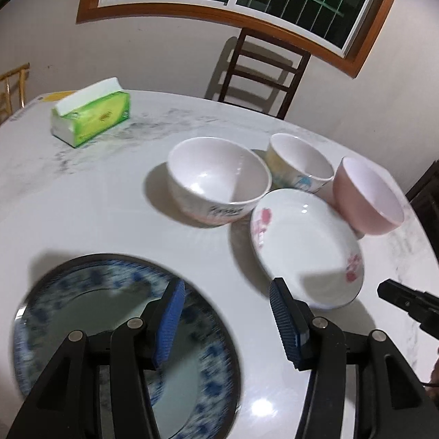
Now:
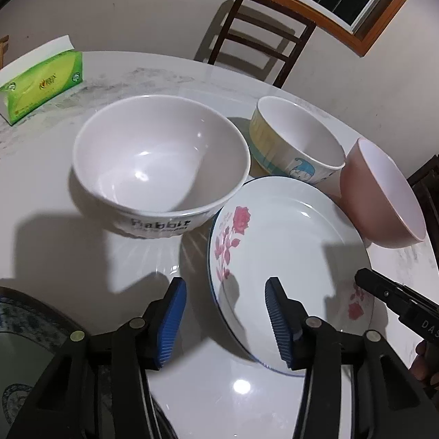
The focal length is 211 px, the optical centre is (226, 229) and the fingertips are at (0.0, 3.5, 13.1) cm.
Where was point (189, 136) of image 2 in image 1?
[227, 164]
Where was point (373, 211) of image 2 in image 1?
[358, 211]
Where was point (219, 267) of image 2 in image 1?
[257, 241]
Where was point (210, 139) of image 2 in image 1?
[242, 166]
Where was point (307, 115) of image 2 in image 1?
[305, 145]
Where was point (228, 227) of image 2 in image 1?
[259, 219]
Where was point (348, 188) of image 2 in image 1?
[338, 195]
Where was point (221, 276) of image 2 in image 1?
[259, 248]
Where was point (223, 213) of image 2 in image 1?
[256, 210]
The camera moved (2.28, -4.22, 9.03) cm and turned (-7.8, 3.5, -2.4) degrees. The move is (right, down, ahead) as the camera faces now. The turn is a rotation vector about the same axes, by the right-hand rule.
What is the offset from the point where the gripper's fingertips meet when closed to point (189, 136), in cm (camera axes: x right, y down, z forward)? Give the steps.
Match in image 1: (227, 164)
Lens distortion: too large to triangulate
Depth by eye: about 16.6 cm
Right of the camera: about -3.2 cm
Down from the camera: about -7.9 cm
From the fingertips = (right, down, depth) - fingertips = (-3.2, -7.9, 16.6) - (0.0, 3.5, 13.1) = (-3.2, -11.4, 3.5) cm
Is that point where the fingertips would close? no
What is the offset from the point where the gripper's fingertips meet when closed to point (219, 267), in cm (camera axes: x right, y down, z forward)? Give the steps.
Match in image 1: (257, 241)
Lens distortion: small
With the camera's turn undone = (257, 241) rotated by (7.8, -3.5, 2.4) degrees = (244, 213)
Shift in y = 213 - 267 = -54 px
Pixels from centre = 213 - 229 = -16 px
Depth = (focal length * move down - pixels from centre * move ahead) / shift = (211 * (-4.22) - (-16) * 9.03) / (-54) = (-890.42 - (-144.48)) / (-54) = -745.94 / (-54) = 13.8 cm
Right of the camera = (x - centre x) * depth / focal length = (219 - 226) * 13.8 / 211 = -0.5 cm
Down from the camera = (y - centre y) * depth / focal length = (267 - 229) * 13.8 / 211 = 2.5 cm
From the fingertips = (right, down, depth) - fingertips = (-0.5, 2.5, 13.8) - (0.0, 3.5, 13.1) = (-0.5, -1.0, 0.7) cm
Is that point where the fingertips would close? maybe
